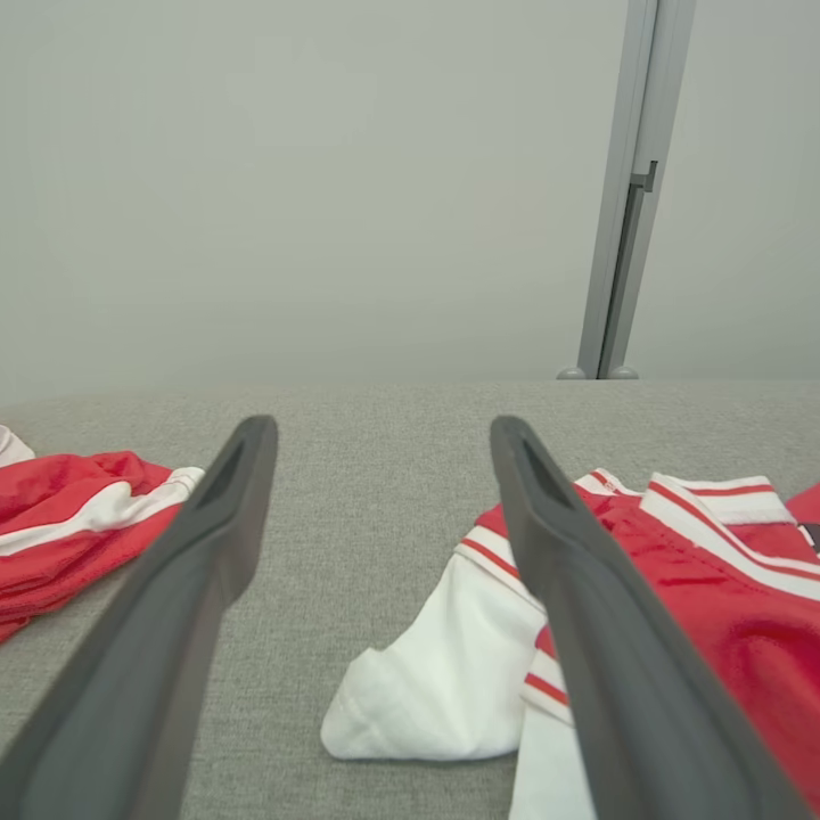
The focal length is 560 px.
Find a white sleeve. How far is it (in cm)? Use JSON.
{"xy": [428, 698], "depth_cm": 19.4}
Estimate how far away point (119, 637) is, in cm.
6.2
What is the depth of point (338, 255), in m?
0.693
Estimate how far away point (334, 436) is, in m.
0.374
